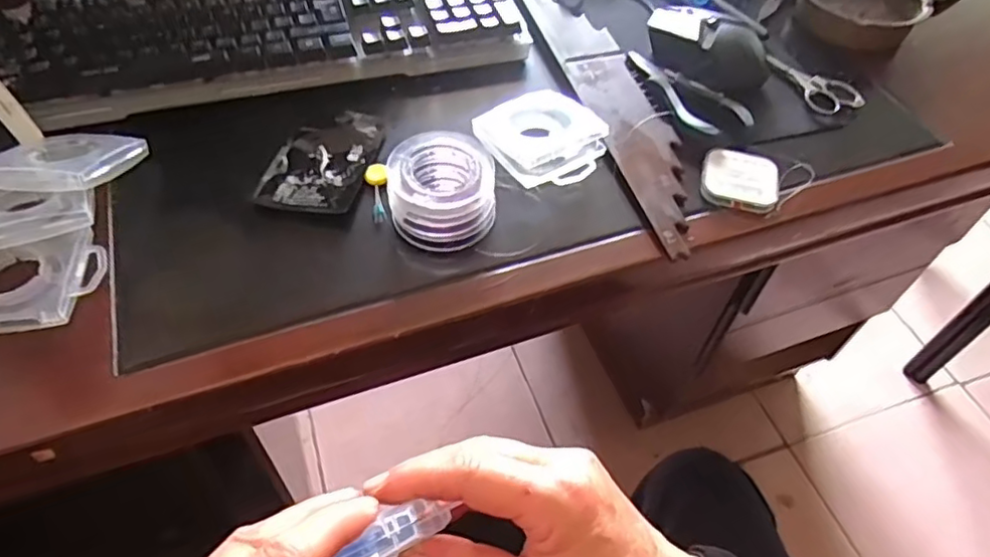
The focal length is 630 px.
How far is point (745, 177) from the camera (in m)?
0.459
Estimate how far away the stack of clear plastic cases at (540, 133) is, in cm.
47.5
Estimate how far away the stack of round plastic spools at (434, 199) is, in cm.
42.6
